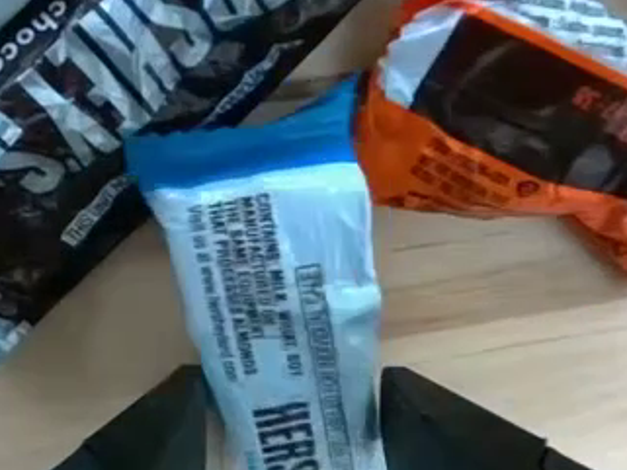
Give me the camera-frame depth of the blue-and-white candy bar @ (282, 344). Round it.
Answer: 9 cm
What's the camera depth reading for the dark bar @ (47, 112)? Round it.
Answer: 8 cm
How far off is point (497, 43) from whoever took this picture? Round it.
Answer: 9 cm
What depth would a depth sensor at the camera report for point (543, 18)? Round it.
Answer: 9 cm
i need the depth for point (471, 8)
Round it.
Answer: 9 cm
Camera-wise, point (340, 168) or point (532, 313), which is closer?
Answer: Point (340, 168)
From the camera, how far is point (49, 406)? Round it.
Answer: 10 cm
